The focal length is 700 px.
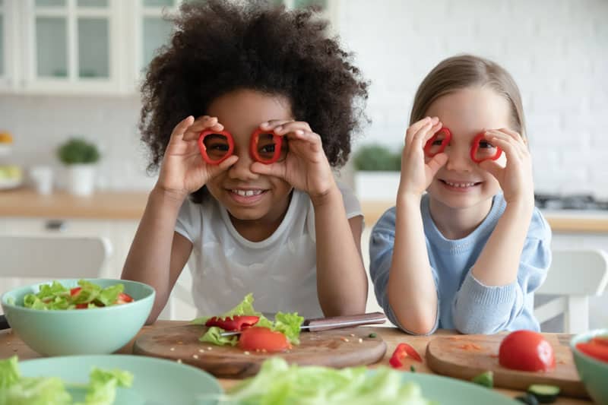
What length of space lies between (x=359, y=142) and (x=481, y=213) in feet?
6.47

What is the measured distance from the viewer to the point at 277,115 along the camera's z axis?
145cm

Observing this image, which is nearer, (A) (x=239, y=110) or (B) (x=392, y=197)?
(A) (x=239, y=110)

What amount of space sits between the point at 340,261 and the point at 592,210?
5.89 feet

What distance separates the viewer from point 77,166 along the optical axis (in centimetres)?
347

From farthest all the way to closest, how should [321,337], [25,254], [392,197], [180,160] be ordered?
[392,197] > [25,254] > [180,160] > [321,337]

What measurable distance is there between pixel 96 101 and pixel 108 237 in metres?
0.97

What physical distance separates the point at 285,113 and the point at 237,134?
4.8 inches

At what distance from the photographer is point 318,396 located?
61cm

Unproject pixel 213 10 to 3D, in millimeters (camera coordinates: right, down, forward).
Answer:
(-204, -437, 1582)

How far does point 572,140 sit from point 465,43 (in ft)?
2.29

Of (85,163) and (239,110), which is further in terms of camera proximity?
(85,163)

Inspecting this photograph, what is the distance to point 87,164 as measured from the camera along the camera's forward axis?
11.5 ft

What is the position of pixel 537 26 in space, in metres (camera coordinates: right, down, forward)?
(1.12, -0.84, 3.33)

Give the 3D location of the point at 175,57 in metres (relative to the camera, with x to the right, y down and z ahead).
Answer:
(-0.29, -0.33, 1.57)

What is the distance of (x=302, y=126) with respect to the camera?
4.49 feet

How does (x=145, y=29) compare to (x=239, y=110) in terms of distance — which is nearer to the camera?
(x=239, y=110)

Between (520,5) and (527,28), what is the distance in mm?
111

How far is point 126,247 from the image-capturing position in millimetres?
2936

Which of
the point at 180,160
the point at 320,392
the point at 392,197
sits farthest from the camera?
the point at 392,197

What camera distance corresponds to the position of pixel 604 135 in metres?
3.34

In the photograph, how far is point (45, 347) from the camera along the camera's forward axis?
97cm

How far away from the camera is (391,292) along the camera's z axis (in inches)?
49.8
